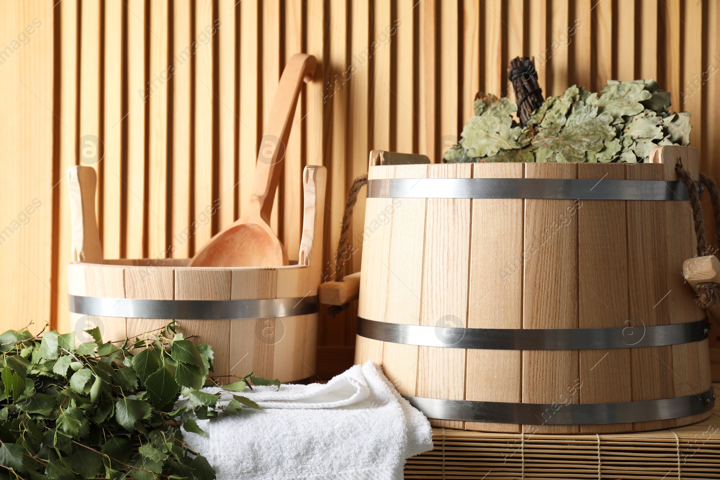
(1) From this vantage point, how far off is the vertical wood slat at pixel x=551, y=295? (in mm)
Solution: 773 mm
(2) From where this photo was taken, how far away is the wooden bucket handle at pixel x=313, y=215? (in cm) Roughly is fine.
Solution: 93 cm
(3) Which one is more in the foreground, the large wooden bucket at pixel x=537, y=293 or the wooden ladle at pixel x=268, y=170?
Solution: The large wooden bucket
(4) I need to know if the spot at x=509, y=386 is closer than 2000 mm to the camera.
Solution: Yes
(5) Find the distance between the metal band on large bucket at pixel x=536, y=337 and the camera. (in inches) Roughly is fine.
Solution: 30 in
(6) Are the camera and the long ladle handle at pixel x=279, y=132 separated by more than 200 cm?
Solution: No
